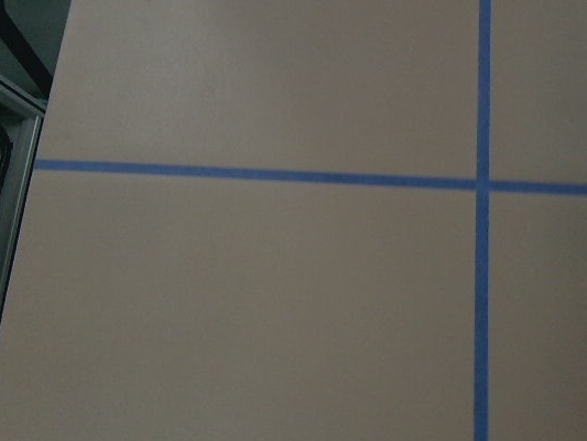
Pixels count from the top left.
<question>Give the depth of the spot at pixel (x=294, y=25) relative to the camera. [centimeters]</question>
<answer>Approximately 49.4 cm.</answer>
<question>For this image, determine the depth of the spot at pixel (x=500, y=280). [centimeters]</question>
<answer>Approximately 40.0 cm.</answer>
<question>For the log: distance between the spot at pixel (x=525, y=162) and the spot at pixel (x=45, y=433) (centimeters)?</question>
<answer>Approximately 45.3 cm.</answer>
